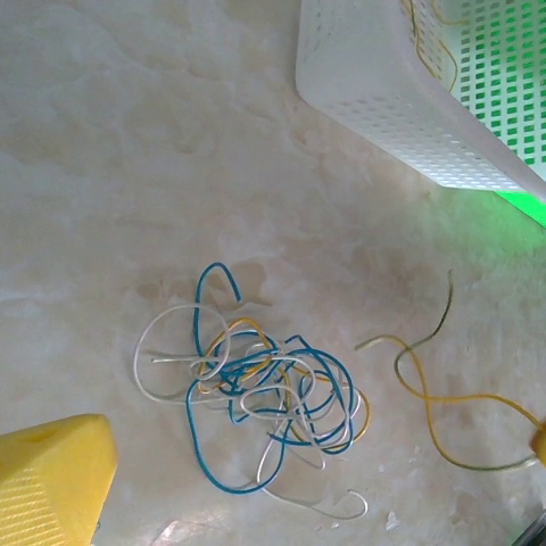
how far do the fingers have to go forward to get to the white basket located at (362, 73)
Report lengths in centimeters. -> 18.8 centimeters.
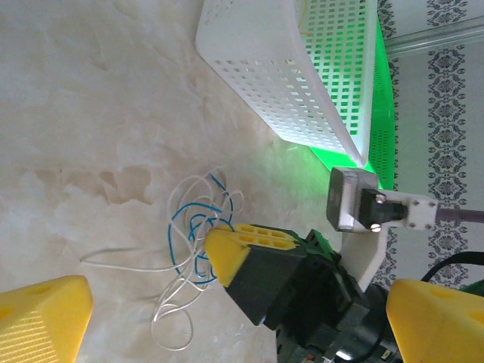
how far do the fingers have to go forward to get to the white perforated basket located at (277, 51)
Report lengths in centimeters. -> 14.1 centimeters.
